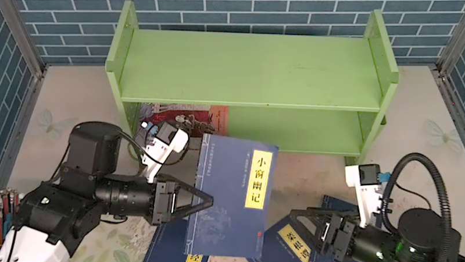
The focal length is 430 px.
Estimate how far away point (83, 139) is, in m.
0.553
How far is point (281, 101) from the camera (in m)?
0.796
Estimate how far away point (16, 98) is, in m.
1.191
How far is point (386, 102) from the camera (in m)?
0.776
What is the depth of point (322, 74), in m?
0.845
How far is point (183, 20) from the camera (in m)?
1.170
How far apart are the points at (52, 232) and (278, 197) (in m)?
0.576
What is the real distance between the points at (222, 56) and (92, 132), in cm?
38.3
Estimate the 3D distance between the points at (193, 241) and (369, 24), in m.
0.563
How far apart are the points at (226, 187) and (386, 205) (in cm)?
24.3
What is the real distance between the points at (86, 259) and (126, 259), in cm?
8.3
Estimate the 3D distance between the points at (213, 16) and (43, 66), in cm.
54.5
